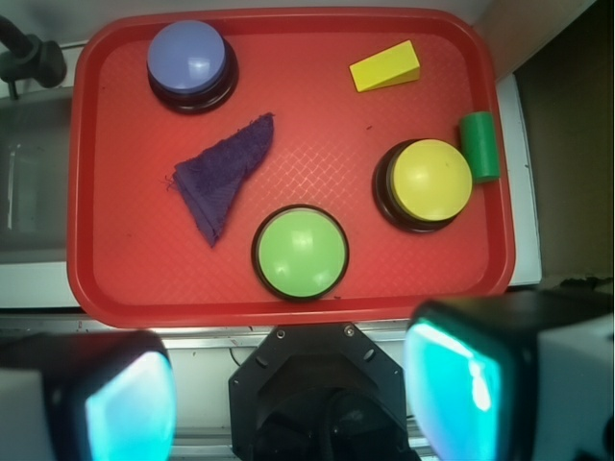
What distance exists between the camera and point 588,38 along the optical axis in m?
0.237

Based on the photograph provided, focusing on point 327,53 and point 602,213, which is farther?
point 327,53

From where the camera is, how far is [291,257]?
0.277 metres

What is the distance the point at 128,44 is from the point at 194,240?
0.762ft

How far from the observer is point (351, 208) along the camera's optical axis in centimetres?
31.8

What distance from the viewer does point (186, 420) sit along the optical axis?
30.8cm

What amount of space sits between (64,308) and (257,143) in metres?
0.263

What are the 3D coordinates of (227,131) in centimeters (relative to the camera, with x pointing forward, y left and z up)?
(32.3, 6.6, 10.6)

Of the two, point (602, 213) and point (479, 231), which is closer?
point (602, 213)

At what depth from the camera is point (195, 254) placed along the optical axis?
1.033ft

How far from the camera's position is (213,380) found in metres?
0.313

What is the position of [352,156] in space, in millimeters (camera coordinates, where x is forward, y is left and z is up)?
(321, -61, 80)

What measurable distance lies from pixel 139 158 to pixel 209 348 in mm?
206

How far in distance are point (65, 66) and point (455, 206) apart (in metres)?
0.439

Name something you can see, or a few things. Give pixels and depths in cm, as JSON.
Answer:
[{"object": "yellow button", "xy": [430, 181], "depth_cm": 28.4}, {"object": "blue-topped button", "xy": [189, 59], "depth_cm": 29.8}, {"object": "red tray", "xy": [115, 279], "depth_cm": 31.2}, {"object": "yellow wedge block", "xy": [384, 68], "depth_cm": 31.8}, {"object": "folded dark blue cloth", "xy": [218, 178], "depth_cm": 31.3}, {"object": "green-topped button", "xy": [301, 251], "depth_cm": 27.7}]

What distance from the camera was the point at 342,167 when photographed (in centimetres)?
31.9

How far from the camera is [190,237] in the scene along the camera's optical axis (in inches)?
12.44
